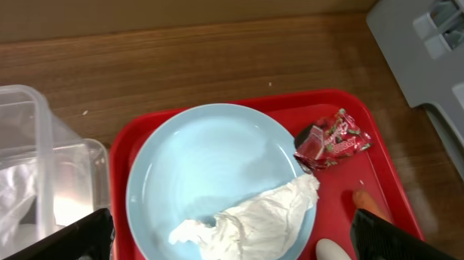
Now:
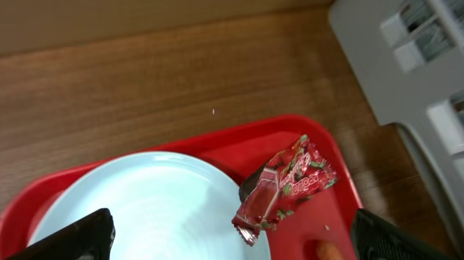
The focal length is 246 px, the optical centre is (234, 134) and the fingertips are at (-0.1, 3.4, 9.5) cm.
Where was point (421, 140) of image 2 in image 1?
[447, 115]
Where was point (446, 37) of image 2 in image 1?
out of view
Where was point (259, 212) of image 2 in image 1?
[311, 156]
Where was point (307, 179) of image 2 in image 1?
[346, 142]
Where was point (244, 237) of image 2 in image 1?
[303, 169]
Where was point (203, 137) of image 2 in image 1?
[263, 98]
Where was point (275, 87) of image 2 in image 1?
[320, 70]
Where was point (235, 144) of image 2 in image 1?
[287, 109]
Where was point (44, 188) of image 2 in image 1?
[144, 123]
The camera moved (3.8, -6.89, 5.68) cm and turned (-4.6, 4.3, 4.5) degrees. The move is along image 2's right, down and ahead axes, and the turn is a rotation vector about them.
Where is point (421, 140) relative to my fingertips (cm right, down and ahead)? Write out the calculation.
In image 1: (447, 115)
Lens distortion: small
Corrected for the turn = (447, 115) rotated by (4.6, -4.3, -4.5) degrees = (416, 81)
Shift in y = 81 - 140 = -59 px
Pixels from centre = 81 - 134 = -53 px
Depth = (focal length * move down - pixels from centre * move ahead) / shift = (246 * (-6.89) - (-53) * 5.68) / (-59) = (-1694.94 - (-301.04)) / (-59) = -1393.9 / (-59) = 23.6 cm
Right of the camera ~ 18.3 cm
Down from the camera ~ 0.6 cm
Offset = (right, down, depth) - fingertips = (18.3, 0.6, 23.6) - (-0.1, 3.4, 9.5) = (18.4, -2.8, 14.1) cm
Between the fingers? no
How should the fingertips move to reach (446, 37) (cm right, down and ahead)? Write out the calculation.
In image 1: out of view, so can't triangulate
Estimated depth ~ 20.0 cm
Right of the camera ~ 17.5 cm
Down from the camera ~ -8.1 cm
Offset = (right, down, depth) - fingertips = (17.5, -8.1, 20.0) - (-0.1, 3.4, 9.5) = (17.6, -11.5, 10.5) cm
Between the fingers? no
